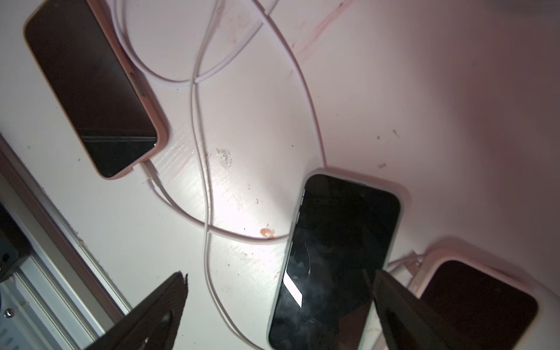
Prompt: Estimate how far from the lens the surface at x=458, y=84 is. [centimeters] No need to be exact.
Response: Looks like 14 cm.

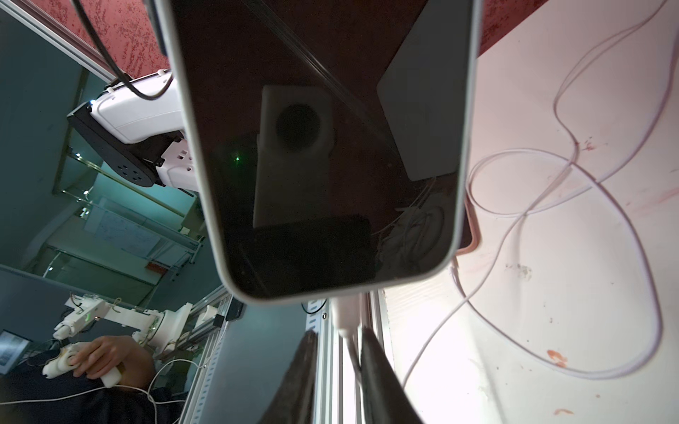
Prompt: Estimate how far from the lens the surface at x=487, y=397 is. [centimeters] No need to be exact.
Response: Looks like 21 cm.

